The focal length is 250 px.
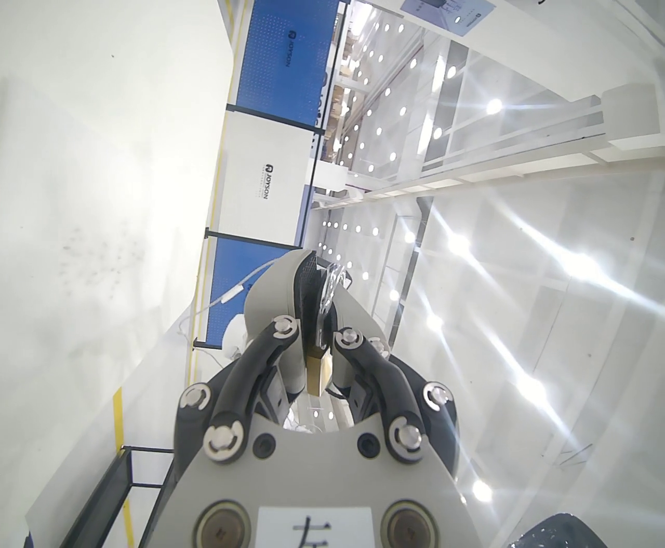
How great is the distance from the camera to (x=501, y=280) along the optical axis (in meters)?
3.78

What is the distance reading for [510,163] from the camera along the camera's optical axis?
339.9 cm

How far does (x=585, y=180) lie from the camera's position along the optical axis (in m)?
2.92

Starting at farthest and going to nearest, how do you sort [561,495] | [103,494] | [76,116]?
[561,495]
[103,494]
[76,116]

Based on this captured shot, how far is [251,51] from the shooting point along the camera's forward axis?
2.37 meters

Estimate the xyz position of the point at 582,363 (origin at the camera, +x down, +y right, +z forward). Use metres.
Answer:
(1.107, 3.206, 2.837)

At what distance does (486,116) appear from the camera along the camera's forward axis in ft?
12.27

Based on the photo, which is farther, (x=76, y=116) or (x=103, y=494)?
(x=103, y=494)

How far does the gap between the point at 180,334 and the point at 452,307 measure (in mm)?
4271

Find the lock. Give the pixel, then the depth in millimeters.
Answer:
(317, 371), 119 millimeters

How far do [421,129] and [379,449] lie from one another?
583.3 cm

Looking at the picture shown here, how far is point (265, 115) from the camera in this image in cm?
257.3

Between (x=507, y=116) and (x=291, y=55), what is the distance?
3.22 metres

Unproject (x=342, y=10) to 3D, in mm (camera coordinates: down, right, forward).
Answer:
(-2790, 197, 2440)

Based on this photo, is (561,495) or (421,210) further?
(421,210)

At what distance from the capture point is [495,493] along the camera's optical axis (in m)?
3.44

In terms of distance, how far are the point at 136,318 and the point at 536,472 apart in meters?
4.93

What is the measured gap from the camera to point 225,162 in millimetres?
2656
